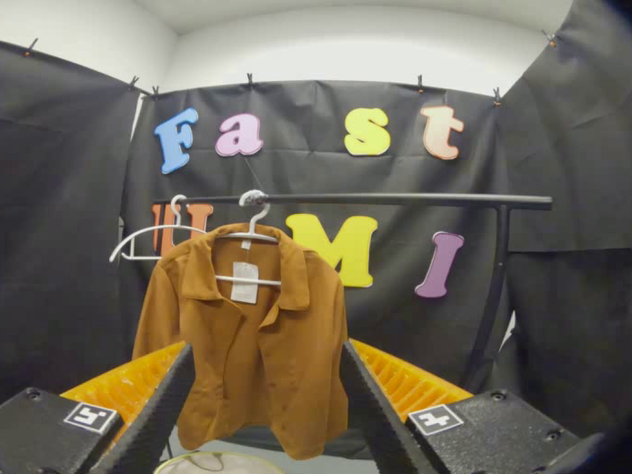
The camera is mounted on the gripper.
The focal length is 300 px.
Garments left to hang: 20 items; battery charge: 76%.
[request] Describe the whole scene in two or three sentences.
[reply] A brown collared garment hangs on a white hanger from a dark clothes rail, with an empty white hanger beside it. Behind the rail, a black cloth backdrop carries colourful letters, including the word "Fast". Two gripper fingers with orange parts and black-and-white markers reach in from the bottom of the view.
[request] Between the black rail seen at (376, 198) and the brown shirt seen at (253, 343), which is nearer the lens? Tell me briefly.
[reply] The black rail is nearer.
[request] Which one's further back, the point at (188, 166) or the point at (333, 295)? Tell me briefly.
[reply] The point at (188, 166) is further away.
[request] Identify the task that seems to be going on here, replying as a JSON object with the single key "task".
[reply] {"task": "handling clothes on a hanging rack"}
[request] Would you say the point at (233, 48) is behind the point at (107, 95), depth-wise, from the camera's view?
[reply] Yes
[request] If I drew a straight line from the brown shirt seen at (253, 343) to the point at (107, 95), how long would it be? No need to be exact. Tell me briefly.
[reply] ~1405 mm
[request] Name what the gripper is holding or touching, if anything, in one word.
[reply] Nothing
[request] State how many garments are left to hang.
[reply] There are 20 items left to hang.
